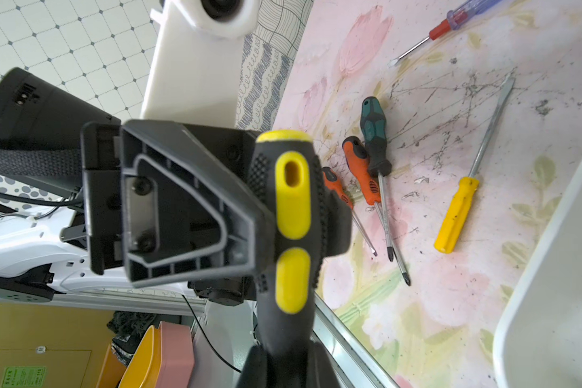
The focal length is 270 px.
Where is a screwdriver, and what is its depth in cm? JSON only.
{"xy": [291, 218], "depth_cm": 7.5}
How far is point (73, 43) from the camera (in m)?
0.527
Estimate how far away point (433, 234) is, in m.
0.279
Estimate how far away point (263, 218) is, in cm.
7.1
